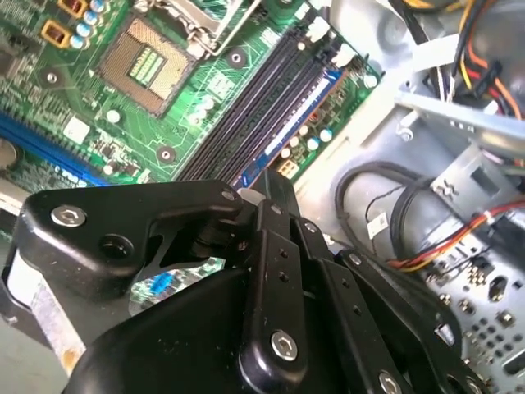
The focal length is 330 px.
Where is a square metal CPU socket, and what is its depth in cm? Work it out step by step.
Location: (143, 65)
Opposite edges: (125, 94), (165, 37)
Apparent size = √((165 - 125)² + (94 - 37)²) = 70 px
Physical size ≈ 4.0 cm
Distance = focal length · physical size / apparent size = 330 · 4.0 / 70 = 18.9 cm
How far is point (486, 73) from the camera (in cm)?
19.0
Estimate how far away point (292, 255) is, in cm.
9.4
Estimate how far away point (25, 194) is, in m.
0.208
